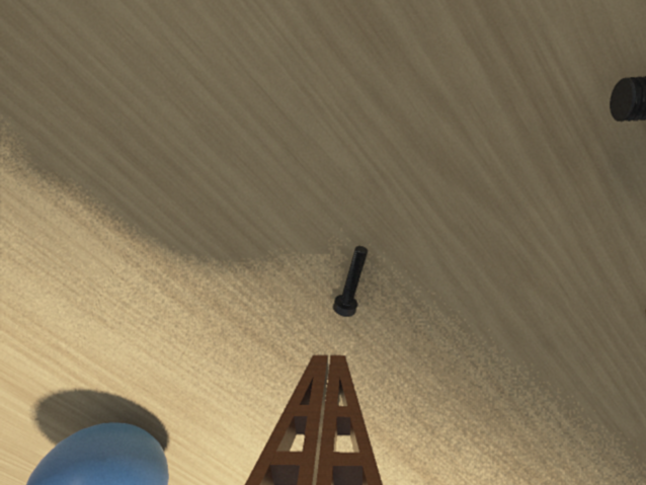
What advance is still needed to bring the fingertips level with the bolt at 346,298? Use a full sentence.
Counting only the direction the gripper points, the bolt at 346,298 is ahead of the jaw tips by 3.6 cm.
Relative to my gripper, is the spot at pixel 455,155 on the left or the right? Use a full sentence.
Aligning the TCP with the spot at pixel 455,155 requires a shift to the right.
What's the range from the camera to the ball? Use a full sentence.
From the viewpoint of this photo, the ball is 16.8 cm away.
How far ahead along the tool axis is the spot at pixel 455,155 from the TCP? Use a full sentence.
Along the tool axis, the spot at pixel 455,155 sits beyond the tool tip by 4.5 cm.
